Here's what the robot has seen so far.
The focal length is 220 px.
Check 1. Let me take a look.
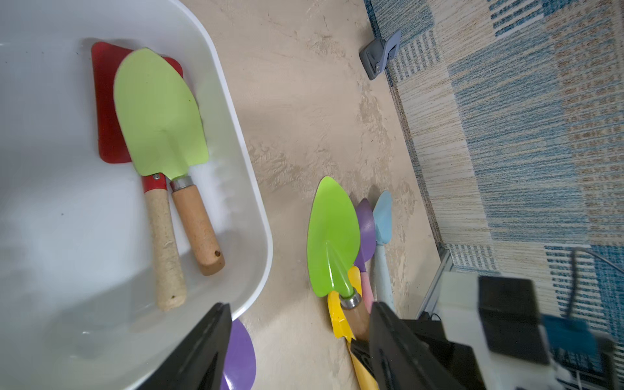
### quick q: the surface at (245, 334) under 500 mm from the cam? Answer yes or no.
yes

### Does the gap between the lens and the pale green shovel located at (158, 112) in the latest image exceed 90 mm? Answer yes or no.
yes

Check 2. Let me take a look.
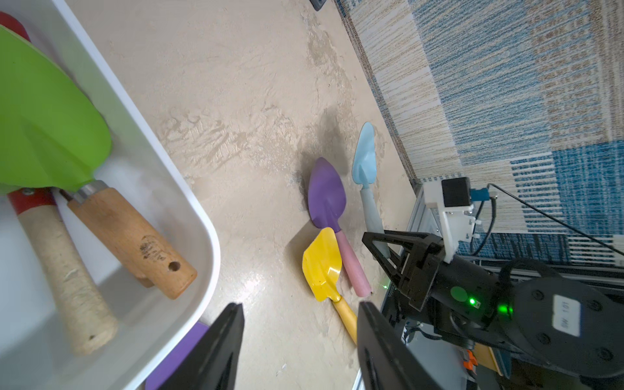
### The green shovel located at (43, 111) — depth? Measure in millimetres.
The camera is 139 mm from the green shovel located at (43, 111).

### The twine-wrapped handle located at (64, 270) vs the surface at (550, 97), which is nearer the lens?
The twine-wrapped handle located at (64, 270) is closest.

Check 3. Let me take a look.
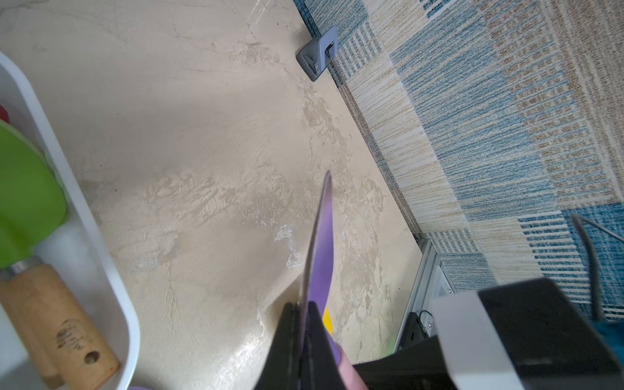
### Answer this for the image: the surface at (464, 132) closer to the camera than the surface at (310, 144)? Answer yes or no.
no

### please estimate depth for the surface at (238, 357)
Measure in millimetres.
About 228 mm from the camera.

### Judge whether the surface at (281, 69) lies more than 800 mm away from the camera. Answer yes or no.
no

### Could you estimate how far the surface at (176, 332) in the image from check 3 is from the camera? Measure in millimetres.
That's 200 mm.

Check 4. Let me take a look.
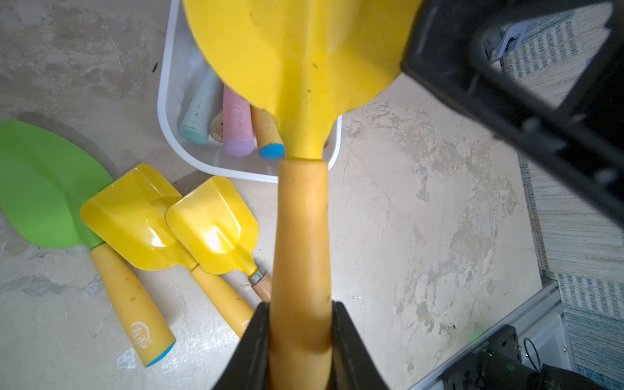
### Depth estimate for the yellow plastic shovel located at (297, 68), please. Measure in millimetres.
Approximately 76 mm.

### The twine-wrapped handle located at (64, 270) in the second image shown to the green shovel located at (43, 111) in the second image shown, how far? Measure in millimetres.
Approximately 95 mm.

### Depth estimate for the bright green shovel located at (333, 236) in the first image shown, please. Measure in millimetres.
Around 201 mm.

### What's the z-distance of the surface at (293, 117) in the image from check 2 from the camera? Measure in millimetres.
316 mm or so.

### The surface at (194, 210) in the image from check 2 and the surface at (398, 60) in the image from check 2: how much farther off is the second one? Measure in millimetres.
The surface at (398, 60) in the image from check 2 sits 330 mm further back.

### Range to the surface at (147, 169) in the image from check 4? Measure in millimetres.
Maybe 196 mm.

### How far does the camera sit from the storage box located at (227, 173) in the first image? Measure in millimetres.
Around 218 mm.

